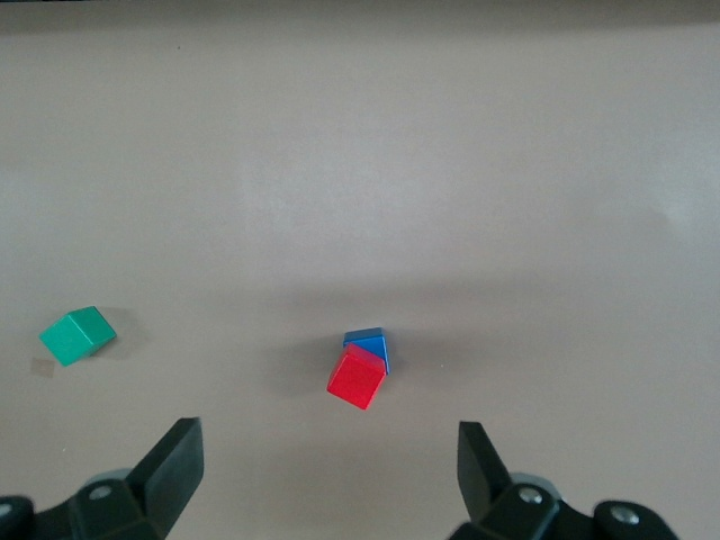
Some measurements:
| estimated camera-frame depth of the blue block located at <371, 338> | 522 millimetres |
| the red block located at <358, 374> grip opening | 52 millimetres |
